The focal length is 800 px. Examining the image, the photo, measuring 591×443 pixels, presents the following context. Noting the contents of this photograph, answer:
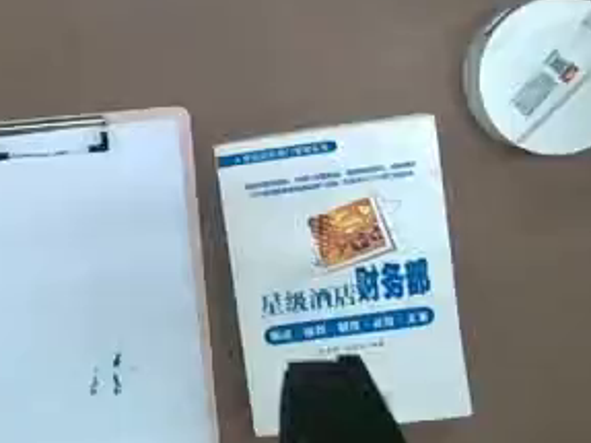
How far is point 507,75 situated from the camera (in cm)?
60.1

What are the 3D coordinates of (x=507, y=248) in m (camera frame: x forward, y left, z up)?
(0.670, -0.164, -0.019)

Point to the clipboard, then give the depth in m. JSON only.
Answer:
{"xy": [60, 297], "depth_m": 0.628}

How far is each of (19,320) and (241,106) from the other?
0.813ft

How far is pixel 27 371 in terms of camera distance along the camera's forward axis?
0.640 meters

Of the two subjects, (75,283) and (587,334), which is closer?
(75,283)

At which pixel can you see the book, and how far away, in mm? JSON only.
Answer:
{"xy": [342, 262], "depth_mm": 641}

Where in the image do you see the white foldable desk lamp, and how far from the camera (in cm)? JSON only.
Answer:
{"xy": [554, 73], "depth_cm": 60.5}

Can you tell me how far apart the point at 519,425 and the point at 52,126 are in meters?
0.448

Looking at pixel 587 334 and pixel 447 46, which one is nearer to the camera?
pixel 447 46

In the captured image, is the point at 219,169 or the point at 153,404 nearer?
the point at 219,169

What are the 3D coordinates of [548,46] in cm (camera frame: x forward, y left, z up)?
(60.0, -18.1, 12.8)

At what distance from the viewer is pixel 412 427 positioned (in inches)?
27.36

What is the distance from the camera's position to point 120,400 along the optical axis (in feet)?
2.146

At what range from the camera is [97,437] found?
2.164ft

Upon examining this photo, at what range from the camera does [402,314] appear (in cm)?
65.7

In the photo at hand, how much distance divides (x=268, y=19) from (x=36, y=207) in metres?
0.233

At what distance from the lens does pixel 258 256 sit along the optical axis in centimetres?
63.3

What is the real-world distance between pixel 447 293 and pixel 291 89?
20.1 cm

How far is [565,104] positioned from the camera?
61.1cm
